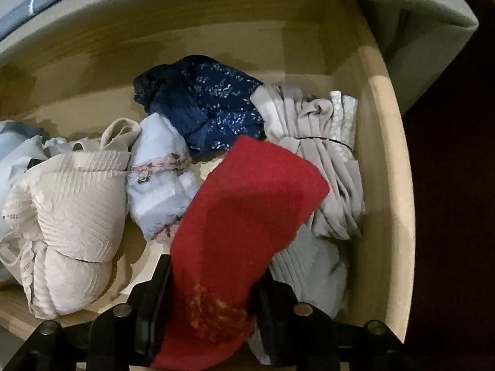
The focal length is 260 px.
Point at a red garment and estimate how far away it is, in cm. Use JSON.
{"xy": [246, 212], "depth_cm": 8.9}
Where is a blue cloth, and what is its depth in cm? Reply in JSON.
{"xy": [203, 95], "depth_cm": 16.1}
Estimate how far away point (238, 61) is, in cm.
20.0
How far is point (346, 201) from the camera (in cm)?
12.6
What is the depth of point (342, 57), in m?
0.14
